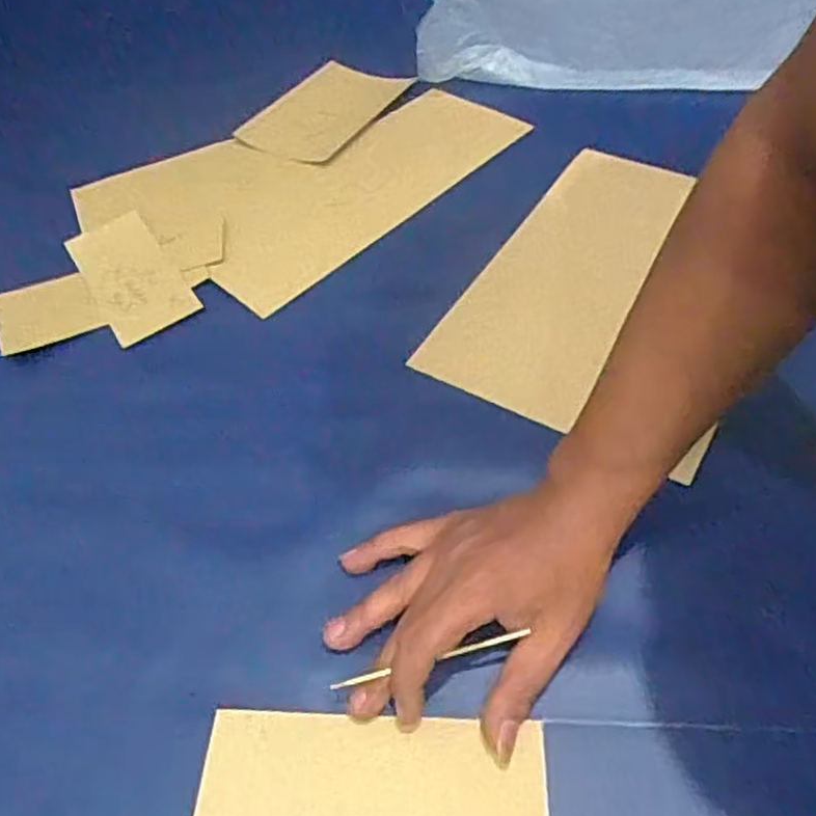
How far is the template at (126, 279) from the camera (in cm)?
63.5
